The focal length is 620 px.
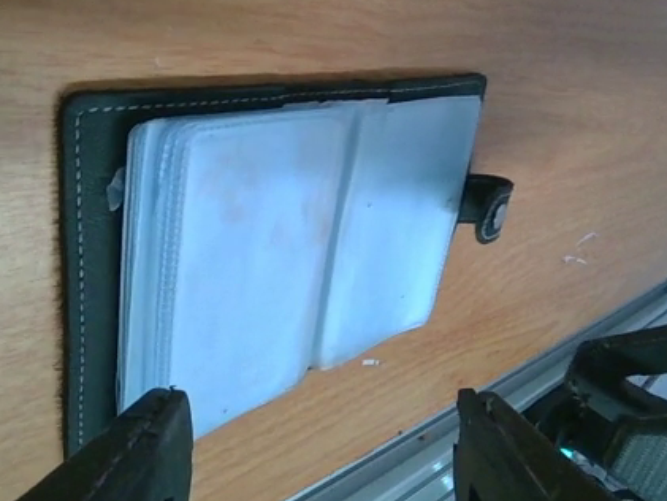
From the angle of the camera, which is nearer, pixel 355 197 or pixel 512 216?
pixel 355 197

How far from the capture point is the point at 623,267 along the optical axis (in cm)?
48.5

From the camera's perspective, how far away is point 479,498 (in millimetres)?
93

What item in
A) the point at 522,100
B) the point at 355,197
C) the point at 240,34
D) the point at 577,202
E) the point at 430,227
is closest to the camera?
the point at 240,34

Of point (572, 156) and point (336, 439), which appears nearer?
point (336, 439)

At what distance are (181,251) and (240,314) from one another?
1.28 inches

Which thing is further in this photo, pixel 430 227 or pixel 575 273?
pixel 575 273

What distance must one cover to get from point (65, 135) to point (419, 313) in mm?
161

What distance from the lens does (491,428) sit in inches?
3.28

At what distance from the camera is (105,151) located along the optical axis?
0.421 ft

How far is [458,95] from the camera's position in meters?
0.212

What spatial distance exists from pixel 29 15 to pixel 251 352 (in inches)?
4.27

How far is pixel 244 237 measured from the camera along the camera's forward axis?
6.33 inches

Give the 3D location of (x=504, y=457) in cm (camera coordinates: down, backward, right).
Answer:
(2.5, -7.8, 2.1)

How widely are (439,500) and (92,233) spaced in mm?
325

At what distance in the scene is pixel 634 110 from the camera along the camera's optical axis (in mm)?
358

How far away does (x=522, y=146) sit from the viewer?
27.5 cm

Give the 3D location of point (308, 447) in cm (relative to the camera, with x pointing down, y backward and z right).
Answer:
(7.9, -25.5, -1.0)

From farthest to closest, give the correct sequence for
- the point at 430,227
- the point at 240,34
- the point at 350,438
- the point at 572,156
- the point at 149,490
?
1. the point at 572,156
2. the point at 350,438
3. the point at 430,227
4. the point at 240,34
5. the point at 149,490

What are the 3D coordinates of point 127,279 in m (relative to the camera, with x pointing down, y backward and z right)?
(0.007, -0.143, -0.047)

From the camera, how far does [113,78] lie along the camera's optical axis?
0.418 ft

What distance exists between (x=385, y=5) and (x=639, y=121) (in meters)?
0.261

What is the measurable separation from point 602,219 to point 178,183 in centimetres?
33.5
